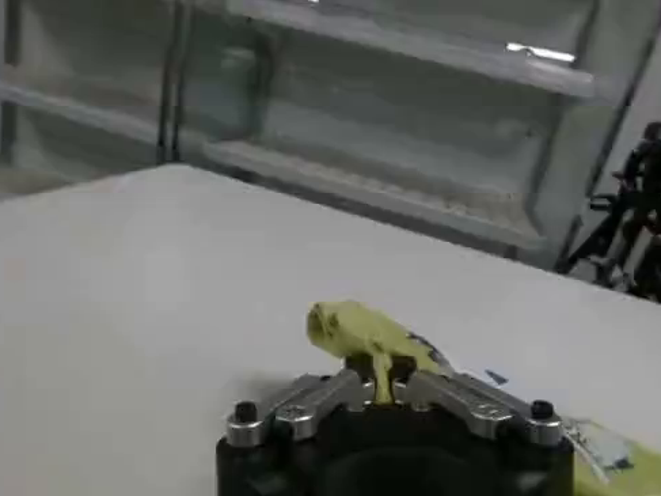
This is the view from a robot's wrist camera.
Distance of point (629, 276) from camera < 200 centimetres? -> yep
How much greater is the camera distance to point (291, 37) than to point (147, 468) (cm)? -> 121.5
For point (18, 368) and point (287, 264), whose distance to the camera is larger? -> point (287, 264)
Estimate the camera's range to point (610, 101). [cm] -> 91.4
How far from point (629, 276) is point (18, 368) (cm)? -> 125.5
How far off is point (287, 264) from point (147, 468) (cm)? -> 26.8
